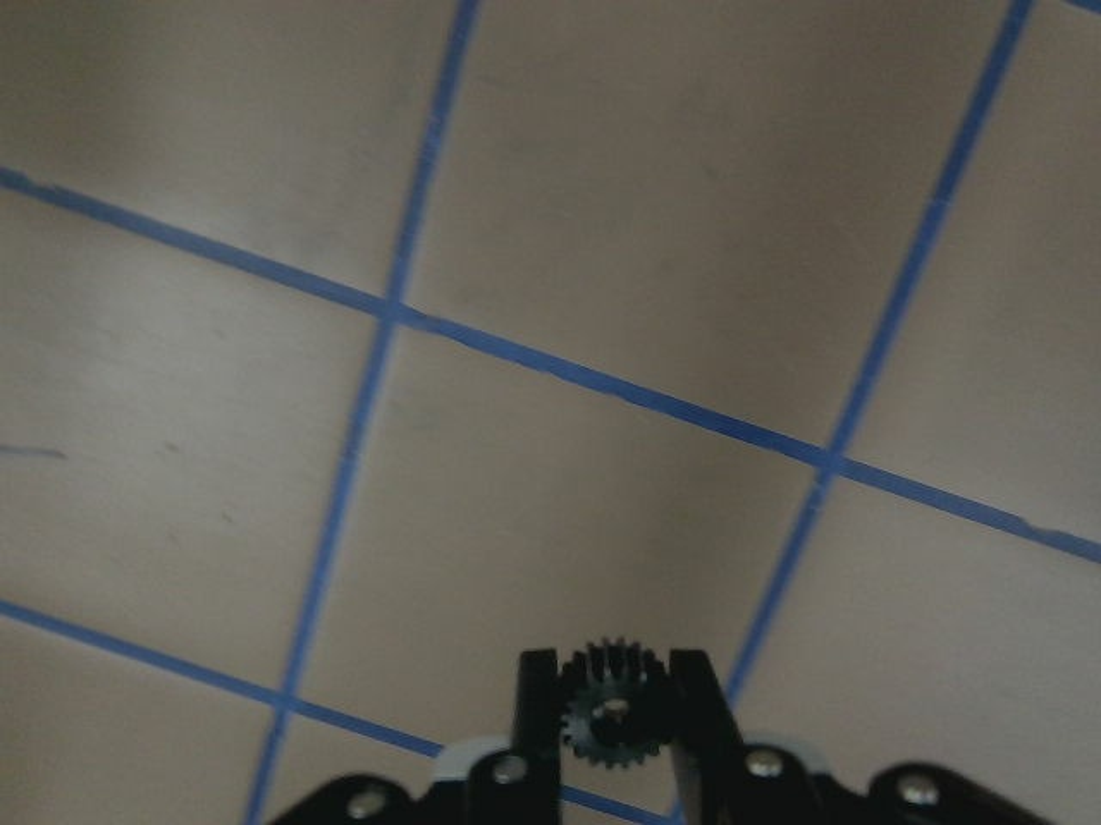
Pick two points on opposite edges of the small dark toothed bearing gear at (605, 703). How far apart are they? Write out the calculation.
True span ~ 1.7 cm
Endpoints: (567, 704), (670, 702)
Apparent span = sqrt((670 - 567)**2 + (704 - 702)**2) = 103 px
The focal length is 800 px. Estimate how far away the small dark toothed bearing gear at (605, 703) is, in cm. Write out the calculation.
Depth = focal length * true span / apparent span = 800 * 1.7 / 103 = 13.2 cm
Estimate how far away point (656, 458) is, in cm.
41.9
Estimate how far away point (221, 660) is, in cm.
46.1
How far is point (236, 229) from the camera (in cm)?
40.0
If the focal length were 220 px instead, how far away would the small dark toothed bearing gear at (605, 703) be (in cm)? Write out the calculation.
Depth = focal length * true span / apparent span = 220 * 1.7 / 103 = 3.6 cm
